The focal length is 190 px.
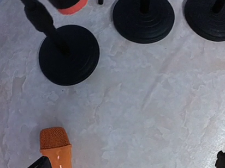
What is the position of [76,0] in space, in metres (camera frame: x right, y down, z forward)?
(-0.030, -0.067, 0.145)

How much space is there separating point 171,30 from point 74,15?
0.605 feet

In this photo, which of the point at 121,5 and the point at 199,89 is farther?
the point at 121,5

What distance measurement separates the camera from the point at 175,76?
305mm

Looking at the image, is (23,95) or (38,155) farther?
(23,95)

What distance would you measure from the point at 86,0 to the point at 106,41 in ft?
0.58

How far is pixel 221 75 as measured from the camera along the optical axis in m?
0.30

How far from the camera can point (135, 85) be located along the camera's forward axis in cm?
30.8

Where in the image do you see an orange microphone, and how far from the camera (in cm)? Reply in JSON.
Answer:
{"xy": [60, 165], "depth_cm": 25.2}

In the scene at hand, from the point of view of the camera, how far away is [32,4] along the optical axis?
18.1 centimetres

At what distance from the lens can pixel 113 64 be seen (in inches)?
12.60

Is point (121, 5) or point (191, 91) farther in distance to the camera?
point (121, 5)

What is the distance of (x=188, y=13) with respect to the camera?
1.042 ft

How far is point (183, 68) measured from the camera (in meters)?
0.31

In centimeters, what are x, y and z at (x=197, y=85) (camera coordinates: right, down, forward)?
(14.0, 0.4, 29.7)

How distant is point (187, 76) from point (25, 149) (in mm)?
301

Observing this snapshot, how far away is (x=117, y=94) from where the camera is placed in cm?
30.8

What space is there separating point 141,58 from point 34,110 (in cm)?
20.3
